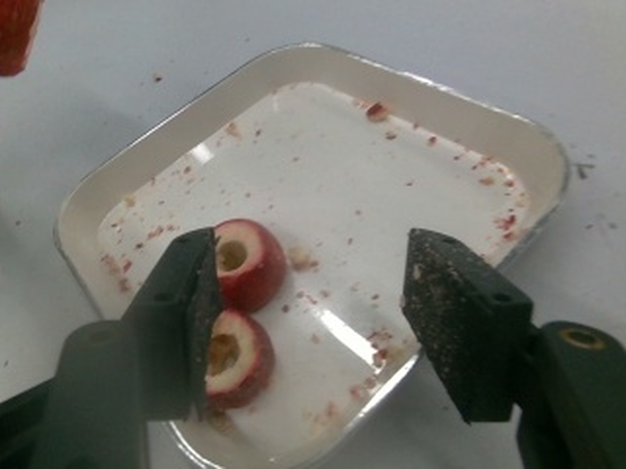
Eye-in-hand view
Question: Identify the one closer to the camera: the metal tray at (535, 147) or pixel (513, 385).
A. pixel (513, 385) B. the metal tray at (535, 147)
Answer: A

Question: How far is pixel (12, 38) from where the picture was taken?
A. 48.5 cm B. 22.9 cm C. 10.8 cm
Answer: C

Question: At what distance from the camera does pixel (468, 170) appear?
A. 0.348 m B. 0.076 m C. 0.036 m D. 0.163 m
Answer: D

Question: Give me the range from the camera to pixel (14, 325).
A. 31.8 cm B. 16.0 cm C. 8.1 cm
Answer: B

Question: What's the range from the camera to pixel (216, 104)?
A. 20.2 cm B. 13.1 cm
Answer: A

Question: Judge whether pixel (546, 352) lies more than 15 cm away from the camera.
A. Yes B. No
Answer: B

